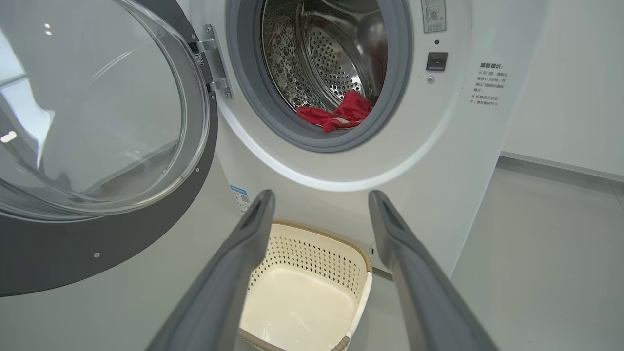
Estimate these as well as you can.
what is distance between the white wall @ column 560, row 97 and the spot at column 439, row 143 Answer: 24.5 inches
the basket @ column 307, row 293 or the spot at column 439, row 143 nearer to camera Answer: the spot at column 439, row 143
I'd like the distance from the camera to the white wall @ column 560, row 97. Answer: 24.3 inches
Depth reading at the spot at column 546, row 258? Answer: 21.3 inches
